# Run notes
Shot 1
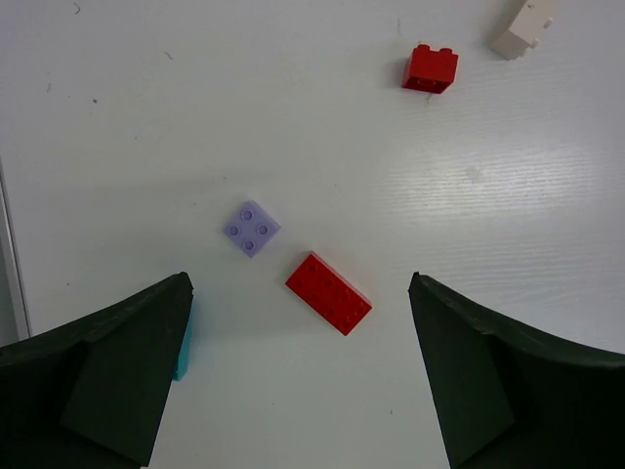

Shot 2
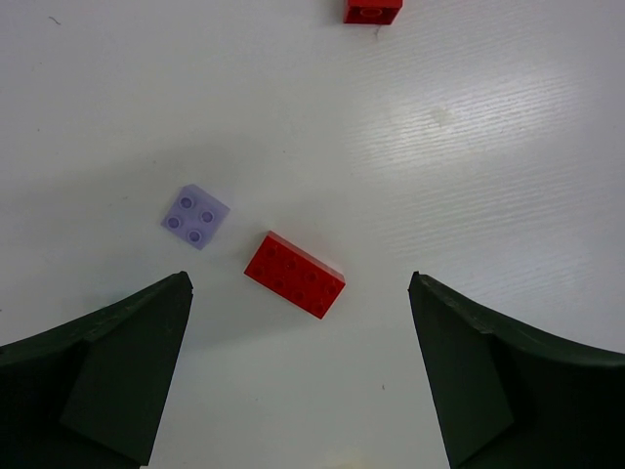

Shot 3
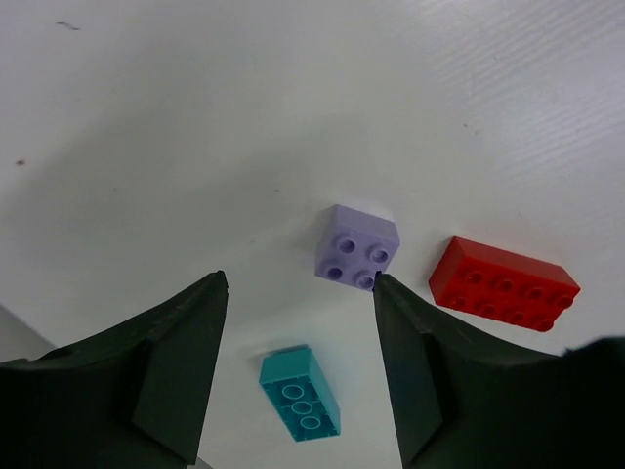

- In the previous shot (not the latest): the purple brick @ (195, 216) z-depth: 251 millimetres.
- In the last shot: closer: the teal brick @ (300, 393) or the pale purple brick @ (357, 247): The pale purple brick.
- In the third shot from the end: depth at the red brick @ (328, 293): 294 millimetres.
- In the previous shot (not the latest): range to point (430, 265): 280 millimetres.
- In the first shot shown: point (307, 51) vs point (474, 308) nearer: Point (474, 308).
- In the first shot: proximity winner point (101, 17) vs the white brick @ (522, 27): The white brick @ (522, 27).
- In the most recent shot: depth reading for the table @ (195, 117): 168 millimetres.
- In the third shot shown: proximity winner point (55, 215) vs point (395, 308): Point (395, 308).
